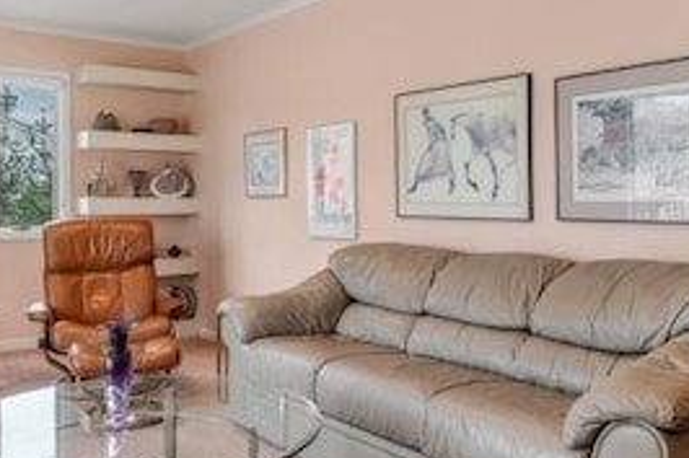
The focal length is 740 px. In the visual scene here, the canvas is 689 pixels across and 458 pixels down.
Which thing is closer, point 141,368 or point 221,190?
point 141,368

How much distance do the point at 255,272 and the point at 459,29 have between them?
260cm

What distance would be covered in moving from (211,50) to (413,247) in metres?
3.06

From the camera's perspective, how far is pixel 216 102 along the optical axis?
6.10 m

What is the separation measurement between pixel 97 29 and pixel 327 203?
8.35 feet

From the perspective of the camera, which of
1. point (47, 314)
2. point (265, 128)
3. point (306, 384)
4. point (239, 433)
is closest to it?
point (239, 433)

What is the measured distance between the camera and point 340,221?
4766 mm

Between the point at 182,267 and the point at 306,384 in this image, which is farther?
the point at 182,267

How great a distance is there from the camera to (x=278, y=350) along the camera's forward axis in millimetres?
3525

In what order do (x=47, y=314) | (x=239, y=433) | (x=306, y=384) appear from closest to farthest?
1. (x=239, y=433)
2. (x=306, y=384)
3. (x=47, y=314)

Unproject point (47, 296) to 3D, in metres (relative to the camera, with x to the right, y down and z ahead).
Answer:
(-1.74, 0.39, 4.37)

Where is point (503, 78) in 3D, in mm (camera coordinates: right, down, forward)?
(780, -739, 3620)

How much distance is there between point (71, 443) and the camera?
2.47 meters

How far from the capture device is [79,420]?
8.91 feet

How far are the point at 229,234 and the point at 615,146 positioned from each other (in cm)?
355

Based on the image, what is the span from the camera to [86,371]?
374 centimetres

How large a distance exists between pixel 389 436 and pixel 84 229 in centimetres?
261

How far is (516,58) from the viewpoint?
3.58 m

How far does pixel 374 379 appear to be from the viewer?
9.72ft

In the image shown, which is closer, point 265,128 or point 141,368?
point 141,368

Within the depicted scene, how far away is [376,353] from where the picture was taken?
3.39m

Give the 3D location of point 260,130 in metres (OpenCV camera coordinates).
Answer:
(-0.63, -0.74, 5.54)

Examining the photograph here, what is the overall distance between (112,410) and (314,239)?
2537mm
